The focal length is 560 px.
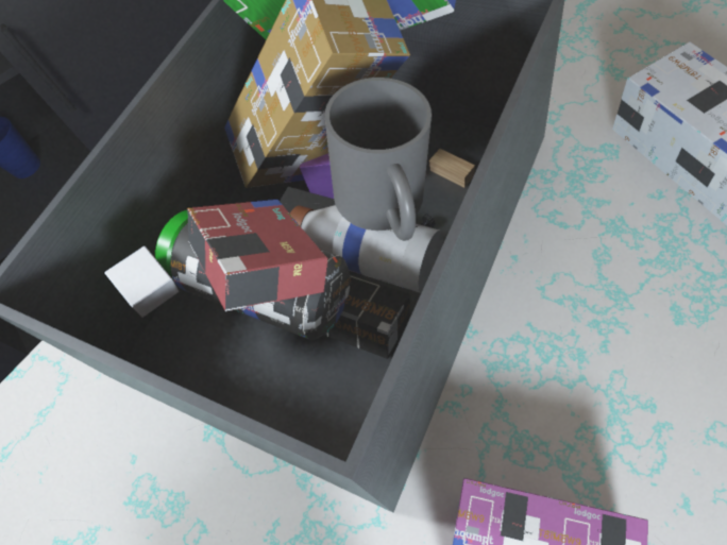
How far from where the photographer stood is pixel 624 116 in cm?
55.2

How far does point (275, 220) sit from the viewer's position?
41.1cm

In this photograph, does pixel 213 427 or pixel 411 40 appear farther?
pixel 411 40

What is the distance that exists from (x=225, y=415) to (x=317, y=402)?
0.18 metres

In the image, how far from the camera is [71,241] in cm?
45.2

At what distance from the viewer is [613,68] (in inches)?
24.35

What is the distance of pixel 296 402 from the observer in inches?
19.59

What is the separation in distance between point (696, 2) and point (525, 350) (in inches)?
18.74

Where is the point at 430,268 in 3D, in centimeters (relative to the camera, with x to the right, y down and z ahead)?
(5.3, -0.3, 44.5)

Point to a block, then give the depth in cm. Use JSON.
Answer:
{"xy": [452, 168], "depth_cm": 56.8}

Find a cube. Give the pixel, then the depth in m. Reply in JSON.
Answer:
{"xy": [142, 282], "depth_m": 0.418}

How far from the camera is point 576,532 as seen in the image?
0.35 metres

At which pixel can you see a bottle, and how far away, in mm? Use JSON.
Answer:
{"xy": [373, 248], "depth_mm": 431}

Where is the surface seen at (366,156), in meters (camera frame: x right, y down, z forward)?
(0.002, -0.074, 0.362)

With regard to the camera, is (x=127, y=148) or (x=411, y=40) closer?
(x=127, y=148)

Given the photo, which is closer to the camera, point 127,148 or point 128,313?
point 127,148

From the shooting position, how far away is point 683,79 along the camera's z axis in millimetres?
507

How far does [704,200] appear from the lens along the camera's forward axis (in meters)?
0.52

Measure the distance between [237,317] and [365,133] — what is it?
0.740 feet

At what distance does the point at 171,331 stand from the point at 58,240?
149mm

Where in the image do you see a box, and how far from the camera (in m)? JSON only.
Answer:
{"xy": [307, 71], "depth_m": 0.417}
